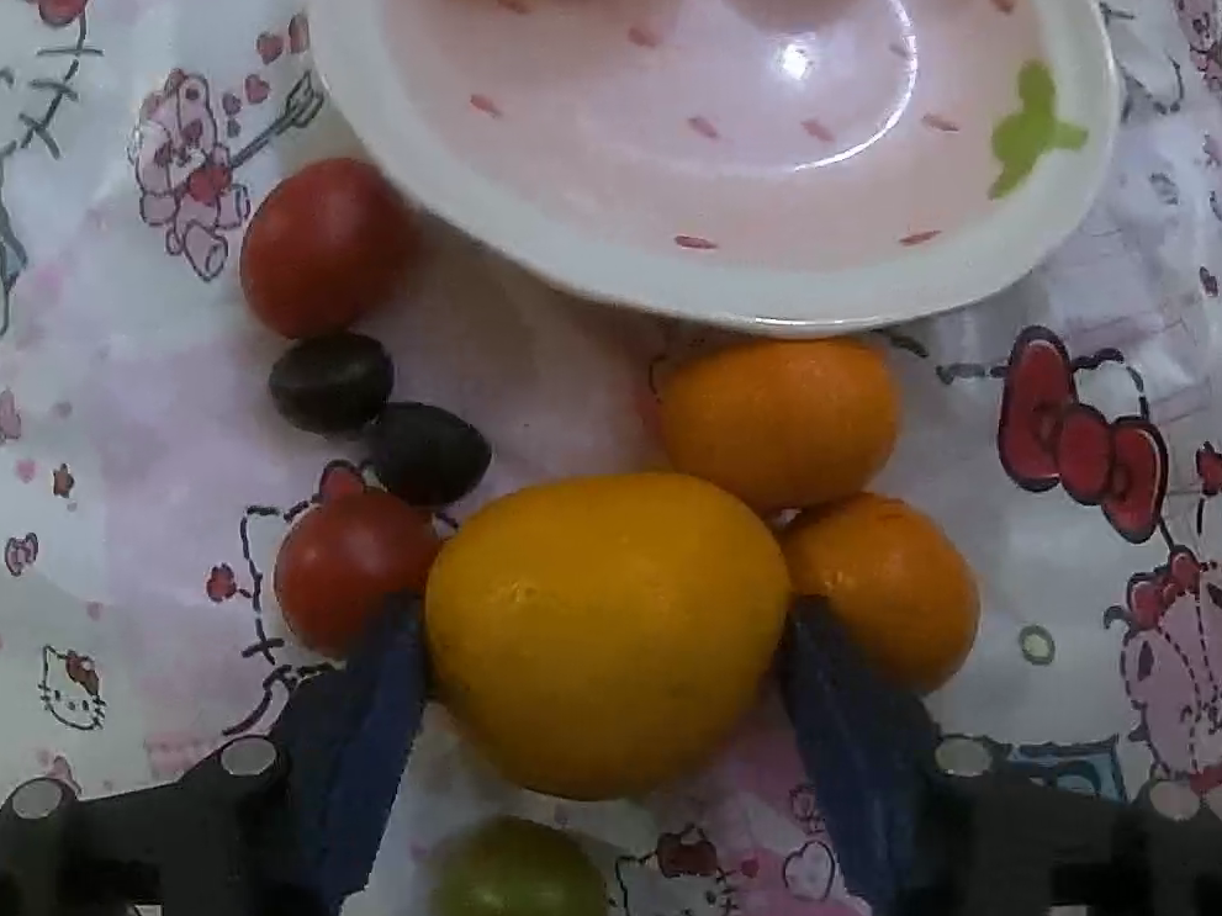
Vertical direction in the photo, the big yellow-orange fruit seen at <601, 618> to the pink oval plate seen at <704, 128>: up.
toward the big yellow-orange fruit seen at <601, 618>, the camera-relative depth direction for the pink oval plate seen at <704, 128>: closer
